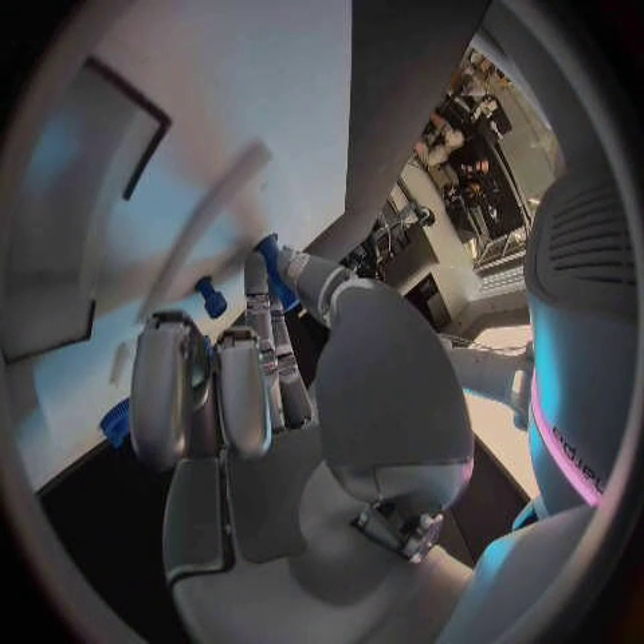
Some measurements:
**The spot at (372,172) vs the spot at (180,291): is the first one nearer the camera?
A) Yes B) No**
B

**I want to know how far the spot at (301,160) is from the camera.
A) 2.3 inches B) 3.3 inches**
B

**Is it the spot at (476,368) or the spot at (180,303) that's farther from the camera?
A) the spot at (180,303) B) the spot at (476,368)**
B

**what is distance of the spot at (189,220) to the camera
A) 2.4 inches B) 1.4 inches**
A

**Estimate how far from the lens the spot at (389,128) is.
A) 9.4 inches B) 20.6 inches C) 45.1 inches D) 4.3 inches**
D

